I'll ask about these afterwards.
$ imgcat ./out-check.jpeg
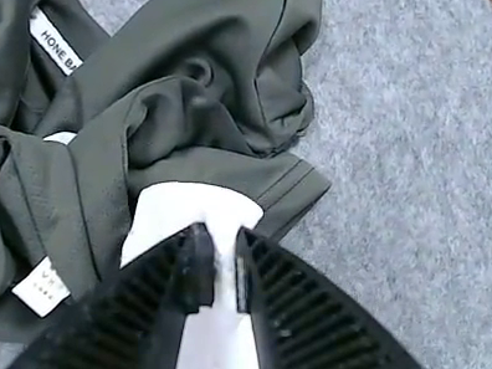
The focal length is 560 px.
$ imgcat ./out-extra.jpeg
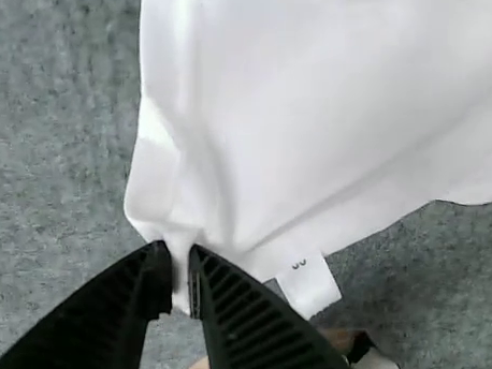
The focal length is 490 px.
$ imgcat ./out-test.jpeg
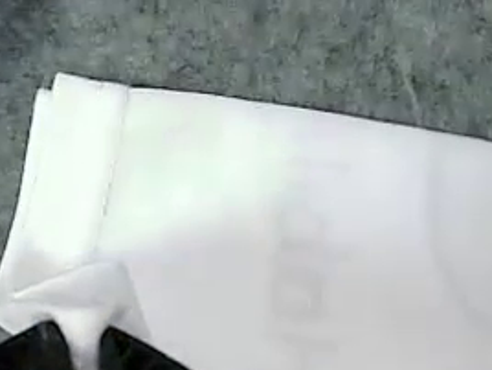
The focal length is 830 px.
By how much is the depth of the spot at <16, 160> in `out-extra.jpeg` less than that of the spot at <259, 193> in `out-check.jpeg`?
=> 4.2 centimeters
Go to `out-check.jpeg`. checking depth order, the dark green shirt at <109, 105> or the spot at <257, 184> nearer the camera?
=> The dark green shirt at <109, 105>
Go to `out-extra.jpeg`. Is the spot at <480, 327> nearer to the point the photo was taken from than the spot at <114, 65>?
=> No
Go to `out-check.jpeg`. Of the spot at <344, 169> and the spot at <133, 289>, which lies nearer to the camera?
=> The spot at <133, 289>
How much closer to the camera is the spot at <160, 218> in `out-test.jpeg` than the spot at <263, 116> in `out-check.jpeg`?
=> 3.6 centimeters
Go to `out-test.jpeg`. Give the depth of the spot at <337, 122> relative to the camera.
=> Around 21.5 centimeters
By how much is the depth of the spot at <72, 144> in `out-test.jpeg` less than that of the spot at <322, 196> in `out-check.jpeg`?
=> 6.9 centimeters
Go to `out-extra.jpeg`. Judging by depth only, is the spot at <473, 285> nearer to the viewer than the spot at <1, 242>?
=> No
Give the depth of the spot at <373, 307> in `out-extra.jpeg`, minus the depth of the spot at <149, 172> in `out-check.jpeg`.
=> 5.4 centimeters
